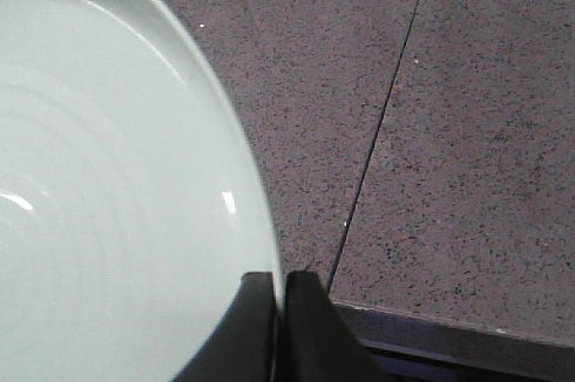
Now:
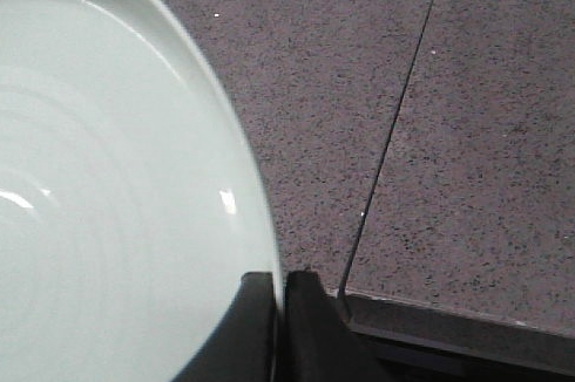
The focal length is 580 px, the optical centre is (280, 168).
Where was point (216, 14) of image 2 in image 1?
[201, 25]
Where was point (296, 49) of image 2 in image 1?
[281, 59]
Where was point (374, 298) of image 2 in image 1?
[357, 308]
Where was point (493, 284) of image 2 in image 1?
[474, 292]
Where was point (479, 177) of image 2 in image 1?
[461, 185]
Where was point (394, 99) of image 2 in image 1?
[378, 108]
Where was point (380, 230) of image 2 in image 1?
[363, 239]
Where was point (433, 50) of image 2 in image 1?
[416, 60]
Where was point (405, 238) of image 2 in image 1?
[387, 247]
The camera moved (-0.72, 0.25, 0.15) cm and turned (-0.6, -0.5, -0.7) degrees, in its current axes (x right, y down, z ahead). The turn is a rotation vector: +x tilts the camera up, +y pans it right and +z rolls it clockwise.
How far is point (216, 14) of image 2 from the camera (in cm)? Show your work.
Match in image 1: (201, 25)
Lens distortion: small
Corrected for the turn = (201, 25) rotated by (0.6, 0.5, 0.7) degrees = (208, 18)
Shift in x = 208 - 216 = -8 px, too small to triangulate
Estimated depth: about 53.7 cm
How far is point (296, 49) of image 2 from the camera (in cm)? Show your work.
Match in image 1: (281, 59)
Lens distortion: small
Corrected for the turn = (281, 59) rotated by (0.6, 0.5, 0.7) degrees = (287, 53)
Shift in x = 287 - 296 = -9 px, too small to triangulate
Estimated depth: about 46.3 cm
